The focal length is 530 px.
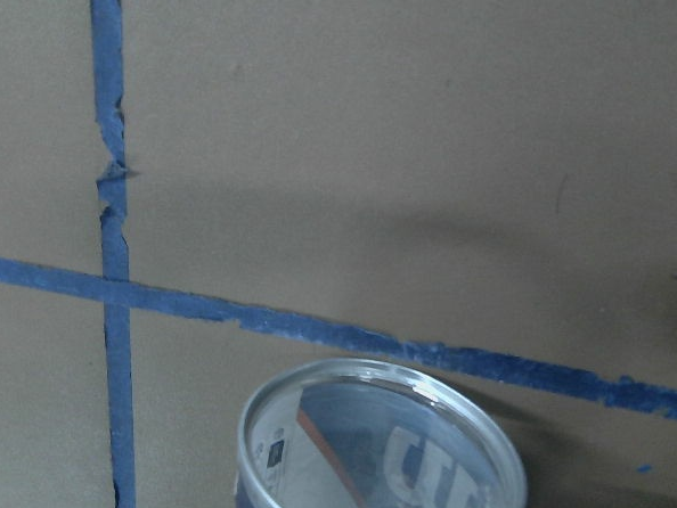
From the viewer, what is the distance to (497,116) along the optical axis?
14.7cm

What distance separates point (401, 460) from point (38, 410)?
0.148 meters

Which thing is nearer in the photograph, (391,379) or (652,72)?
(652,72)

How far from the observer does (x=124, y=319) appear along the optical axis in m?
0.191

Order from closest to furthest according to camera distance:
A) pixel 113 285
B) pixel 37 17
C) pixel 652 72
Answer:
pixel 652 72
pixel 37 17
pixel 113 285

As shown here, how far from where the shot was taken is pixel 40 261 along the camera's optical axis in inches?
7.49

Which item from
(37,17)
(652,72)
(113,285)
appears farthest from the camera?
(113,285)

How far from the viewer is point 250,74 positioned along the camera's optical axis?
0.156 metres

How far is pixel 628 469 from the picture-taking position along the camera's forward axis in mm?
172

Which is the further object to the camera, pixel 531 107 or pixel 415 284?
pixel 415 284

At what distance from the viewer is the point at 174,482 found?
211 millimetres

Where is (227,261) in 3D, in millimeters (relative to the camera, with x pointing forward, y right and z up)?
(176, -37, -2)

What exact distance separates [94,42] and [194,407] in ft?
0.421

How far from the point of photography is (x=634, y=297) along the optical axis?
15.5 cm

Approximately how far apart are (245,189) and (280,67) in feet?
0.126

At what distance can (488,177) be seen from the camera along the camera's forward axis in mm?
152

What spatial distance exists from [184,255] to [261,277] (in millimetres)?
28

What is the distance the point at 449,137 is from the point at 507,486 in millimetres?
110

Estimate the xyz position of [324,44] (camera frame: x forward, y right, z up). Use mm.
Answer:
(149, -4, 59)

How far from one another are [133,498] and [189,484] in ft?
0.093

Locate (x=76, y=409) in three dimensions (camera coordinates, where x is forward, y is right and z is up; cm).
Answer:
(20.9, -10.3, -6.1)

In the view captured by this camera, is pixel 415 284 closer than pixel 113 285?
Yes

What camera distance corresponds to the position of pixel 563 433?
0.172 meters
